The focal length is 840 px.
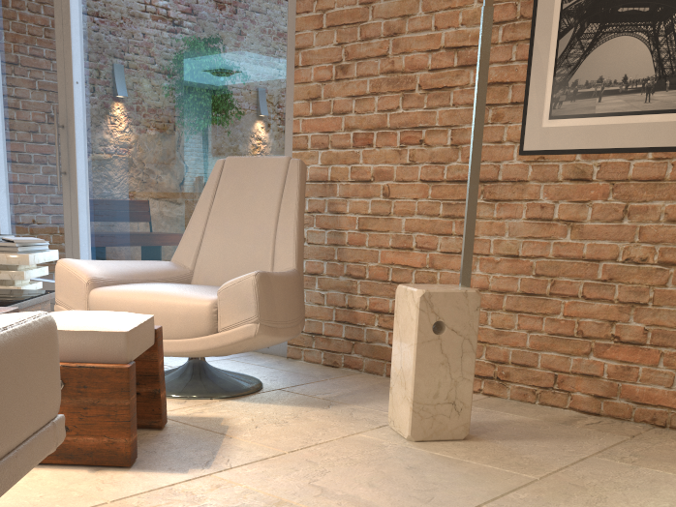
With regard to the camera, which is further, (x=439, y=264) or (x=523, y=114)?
(x=439, y=264)

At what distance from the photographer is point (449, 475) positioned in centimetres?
249

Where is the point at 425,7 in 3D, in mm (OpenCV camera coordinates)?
(355, -991, 3876)

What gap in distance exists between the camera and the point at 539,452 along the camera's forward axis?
2.79 m

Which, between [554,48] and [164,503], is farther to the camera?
[554,48]

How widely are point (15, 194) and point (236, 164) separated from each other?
278cm

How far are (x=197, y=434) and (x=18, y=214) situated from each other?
3.92m

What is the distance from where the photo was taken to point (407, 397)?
9.44ft

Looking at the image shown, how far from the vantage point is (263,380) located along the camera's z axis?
3.82m

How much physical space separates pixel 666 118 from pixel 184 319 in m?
1.86

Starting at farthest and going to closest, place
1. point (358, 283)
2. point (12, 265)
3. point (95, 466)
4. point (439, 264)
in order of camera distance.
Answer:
point (12, 265) → point (358, 283) → point (439, 264) → point (95, 466)

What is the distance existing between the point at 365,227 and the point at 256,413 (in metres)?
1.23

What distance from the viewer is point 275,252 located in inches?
152

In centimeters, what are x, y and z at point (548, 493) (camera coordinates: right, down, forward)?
(60, 67, 235)

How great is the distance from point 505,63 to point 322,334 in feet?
4.82

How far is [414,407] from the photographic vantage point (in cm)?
285

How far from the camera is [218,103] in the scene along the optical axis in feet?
15.8

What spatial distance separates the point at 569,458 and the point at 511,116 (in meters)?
1.48

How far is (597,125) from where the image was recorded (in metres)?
3.37

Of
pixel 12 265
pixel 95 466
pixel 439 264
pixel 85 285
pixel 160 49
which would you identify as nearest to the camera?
pixel 95 466

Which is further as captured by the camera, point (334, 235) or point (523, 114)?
point (334, 235)

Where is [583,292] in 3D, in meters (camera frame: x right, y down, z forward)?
(0.95, 0.16, 3.41)

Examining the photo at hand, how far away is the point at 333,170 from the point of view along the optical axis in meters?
4.20
